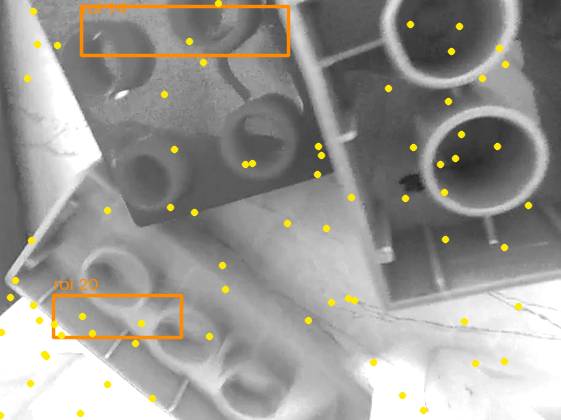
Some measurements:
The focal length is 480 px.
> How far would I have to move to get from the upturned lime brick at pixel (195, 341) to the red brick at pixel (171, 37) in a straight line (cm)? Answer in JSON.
{"value_cm": 5.5}
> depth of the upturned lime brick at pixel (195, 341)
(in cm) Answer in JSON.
{"value_cm": 8.8}
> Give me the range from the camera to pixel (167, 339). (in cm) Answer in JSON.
{"value_cm": 8.8}
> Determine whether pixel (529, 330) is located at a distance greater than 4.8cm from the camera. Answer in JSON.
{"value": true}
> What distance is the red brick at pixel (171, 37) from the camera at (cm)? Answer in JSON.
{"value_cm": 5.8}
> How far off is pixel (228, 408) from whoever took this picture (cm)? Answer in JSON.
{"value_cm": 8.9}
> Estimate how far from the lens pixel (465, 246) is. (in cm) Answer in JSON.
{"value_cm": 6.7}
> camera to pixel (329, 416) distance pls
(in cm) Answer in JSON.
{"value_cm": 8.7}
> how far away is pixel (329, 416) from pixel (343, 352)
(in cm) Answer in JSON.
{"value_cm": 1.3}
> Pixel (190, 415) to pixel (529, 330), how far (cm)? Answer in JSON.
{"value_cm": 6.4}
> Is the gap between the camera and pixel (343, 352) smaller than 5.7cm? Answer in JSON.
{"value": false}
